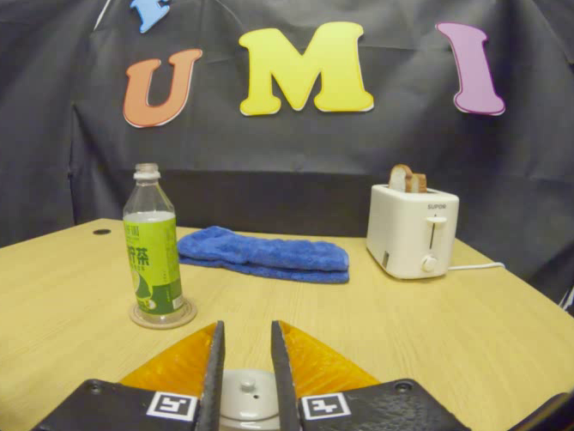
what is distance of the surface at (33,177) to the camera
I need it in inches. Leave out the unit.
26.7
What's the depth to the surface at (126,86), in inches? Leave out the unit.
31.2
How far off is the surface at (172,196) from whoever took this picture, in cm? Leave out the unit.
77.8
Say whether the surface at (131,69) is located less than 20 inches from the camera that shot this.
no
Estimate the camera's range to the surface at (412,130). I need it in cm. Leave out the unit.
60.4
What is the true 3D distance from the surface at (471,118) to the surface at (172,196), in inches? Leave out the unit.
34.7
